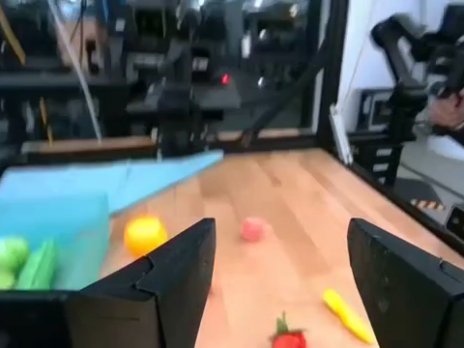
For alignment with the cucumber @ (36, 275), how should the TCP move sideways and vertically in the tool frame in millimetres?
left: 248 mm, then down: 161 mm
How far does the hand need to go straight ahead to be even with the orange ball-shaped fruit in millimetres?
252 mm
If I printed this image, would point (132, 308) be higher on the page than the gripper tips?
no
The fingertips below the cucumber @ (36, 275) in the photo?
no
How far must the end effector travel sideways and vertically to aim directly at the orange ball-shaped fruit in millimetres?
left: 149 mm, then down: 146 mm
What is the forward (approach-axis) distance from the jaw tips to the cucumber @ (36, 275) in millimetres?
184 mm
